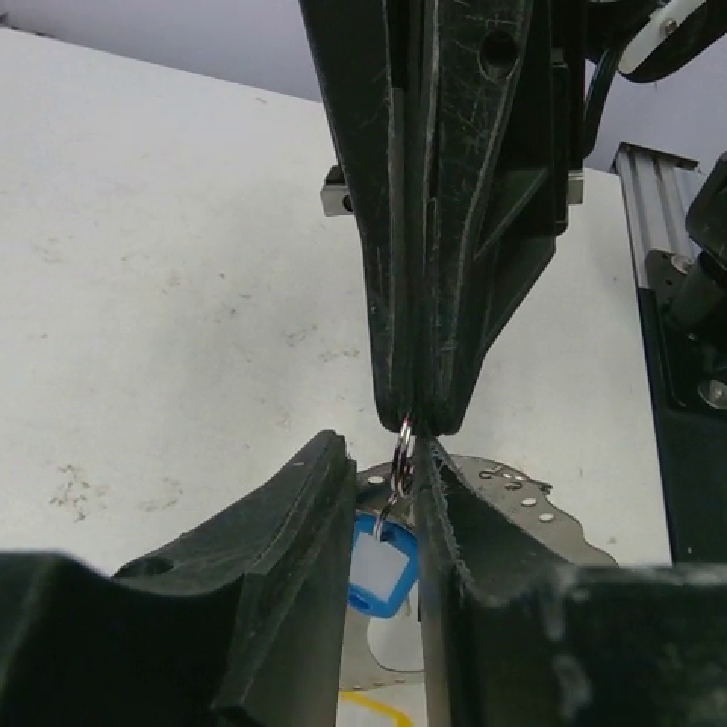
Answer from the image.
<question>The blue tag sideways from the fingers: how far? Measure in metres.</question>
<answer>Right by 0.001 m.</answer>
